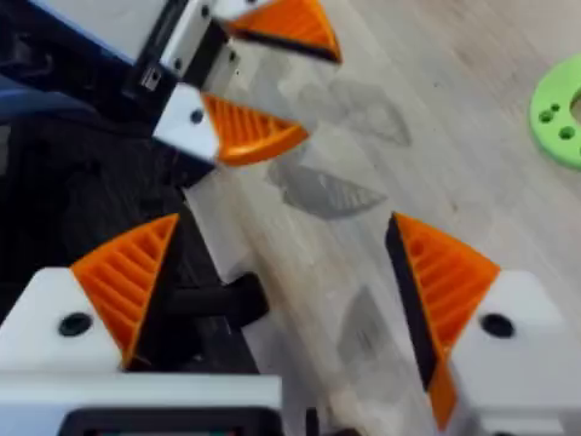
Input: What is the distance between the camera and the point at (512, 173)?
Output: 366 millimeters
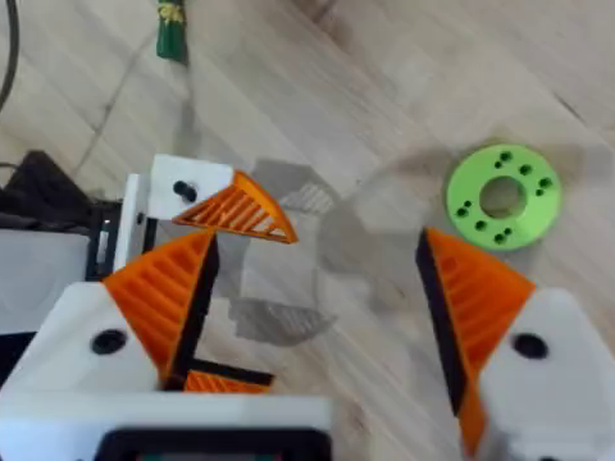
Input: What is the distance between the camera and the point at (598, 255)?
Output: 398 millimeters
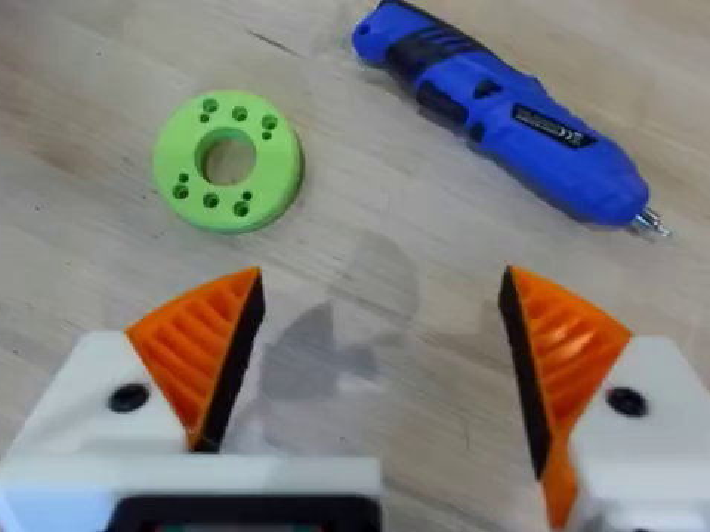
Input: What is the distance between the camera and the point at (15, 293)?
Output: 339 millimeters
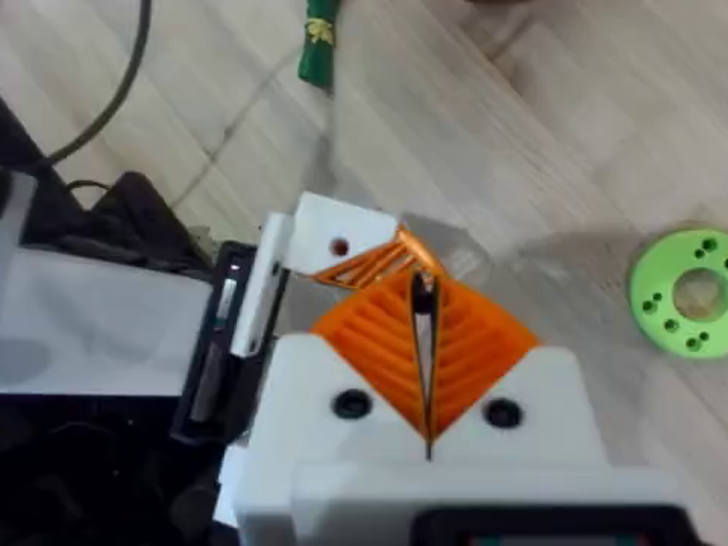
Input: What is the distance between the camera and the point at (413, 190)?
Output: 437 millimeters
